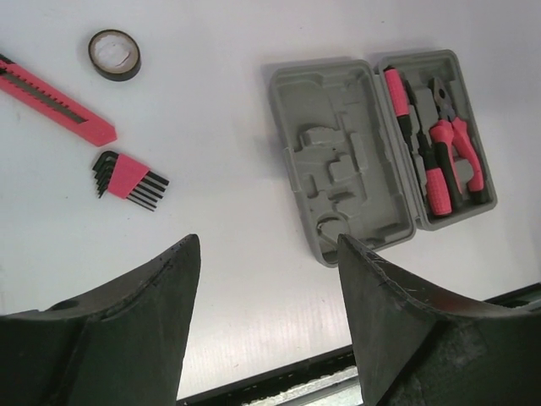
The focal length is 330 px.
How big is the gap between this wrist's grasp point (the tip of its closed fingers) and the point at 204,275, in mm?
174

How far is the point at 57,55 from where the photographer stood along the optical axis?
283 mm

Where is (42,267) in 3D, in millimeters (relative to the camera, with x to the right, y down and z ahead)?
(-187, 52, 265)

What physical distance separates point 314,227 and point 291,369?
14.2 centimetres

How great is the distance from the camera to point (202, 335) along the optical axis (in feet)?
0.982

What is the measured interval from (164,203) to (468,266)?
0.367 metres

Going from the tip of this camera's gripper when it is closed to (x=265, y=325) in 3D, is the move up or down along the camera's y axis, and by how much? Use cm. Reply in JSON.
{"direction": "down", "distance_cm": 9.9}

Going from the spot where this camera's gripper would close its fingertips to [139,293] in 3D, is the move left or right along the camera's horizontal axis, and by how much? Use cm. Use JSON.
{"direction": "left", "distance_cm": 3.2}

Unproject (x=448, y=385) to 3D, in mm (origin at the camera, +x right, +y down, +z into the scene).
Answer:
(33, 35, 62)

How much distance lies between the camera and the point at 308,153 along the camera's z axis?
338 mm

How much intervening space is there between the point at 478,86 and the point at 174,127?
404 millimetres

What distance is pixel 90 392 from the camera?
0.065m

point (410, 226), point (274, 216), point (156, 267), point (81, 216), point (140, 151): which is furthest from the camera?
point (410, 226)

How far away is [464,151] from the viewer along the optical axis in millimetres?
396

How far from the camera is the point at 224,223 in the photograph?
1.034 feet

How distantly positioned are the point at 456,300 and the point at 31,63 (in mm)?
349

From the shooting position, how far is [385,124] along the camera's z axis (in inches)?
14.10

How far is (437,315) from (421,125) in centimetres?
36.8

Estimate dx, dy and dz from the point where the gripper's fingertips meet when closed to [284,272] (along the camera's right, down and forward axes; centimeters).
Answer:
(1.4, 5.0, 18.0)

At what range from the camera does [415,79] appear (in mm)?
392

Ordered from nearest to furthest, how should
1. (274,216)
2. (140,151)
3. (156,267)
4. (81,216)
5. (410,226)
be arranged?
(156,267)
(81,216)
(140,151)
(274,216)
(410,226)

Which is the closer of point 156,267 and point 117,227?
point 156,267

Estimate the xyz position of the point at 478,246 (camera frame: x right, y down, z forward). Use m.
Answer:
(0.262, 0.054, 0.414)

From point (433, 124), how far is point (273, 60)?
20.2 centimetres

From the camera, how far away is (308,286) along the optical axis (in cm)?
33.6

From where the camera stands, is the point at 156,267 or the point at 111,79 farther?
the point at 111,79

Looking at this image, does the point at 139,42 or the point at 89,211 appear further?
the point at 139,42
